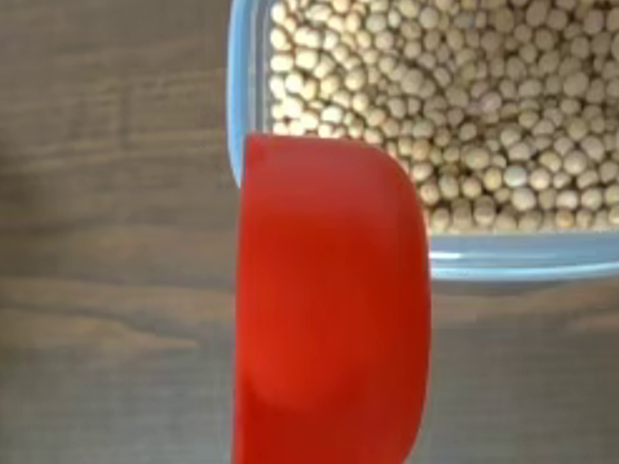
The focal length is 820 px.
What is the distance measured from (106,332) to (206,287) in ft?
0.15

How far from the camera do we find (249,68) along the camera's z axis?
10.27 inches

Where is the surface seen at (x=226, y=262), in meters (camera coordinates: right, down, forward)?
(-0.034, 0.012, 0.325)

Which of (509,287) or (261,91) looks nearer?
(261,91)

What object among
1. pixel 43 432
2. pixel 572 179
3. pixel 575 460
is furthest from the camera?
pixel 43 432

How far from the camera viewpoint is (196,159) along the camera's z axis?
1.096 feet

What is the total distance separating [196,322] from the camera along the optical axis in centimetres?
32.4

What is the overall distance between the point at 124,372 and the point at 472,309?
14.0cm

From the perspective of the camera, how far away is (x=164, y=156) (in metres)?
0.34

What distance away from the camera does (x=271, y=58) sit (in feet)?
0.88

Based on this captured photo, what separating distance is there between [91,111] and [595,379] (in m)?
0.23

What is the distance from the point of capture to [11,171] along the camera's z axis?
348 mm

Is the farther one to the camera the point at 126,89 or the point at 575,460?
the point at 126,89

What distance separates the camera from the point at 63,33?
0.35 meters

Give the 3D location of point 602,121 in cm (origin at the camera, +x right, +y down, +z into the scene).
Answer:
(8.7, -3.2, 25.7)

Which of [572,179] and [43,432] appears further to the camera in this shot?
[43,432]

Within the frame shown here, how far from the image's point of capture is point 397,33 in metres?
0.27

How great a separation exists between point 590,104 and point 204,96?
149 mm

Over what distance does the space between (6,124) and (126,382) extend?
127 mm

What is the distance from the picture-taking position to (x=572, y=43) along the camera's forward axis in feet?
0.88

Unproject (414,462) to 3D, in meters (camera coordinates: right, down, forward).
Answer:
(0.039, 0.086, 0.301)

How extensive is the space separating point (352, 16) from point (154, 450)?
0.18 metres

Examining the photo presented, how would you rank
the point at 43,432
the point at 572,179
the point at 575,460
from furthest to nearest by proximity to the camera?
the point at 43,432 → the point at 575,460 → the point at 572,179
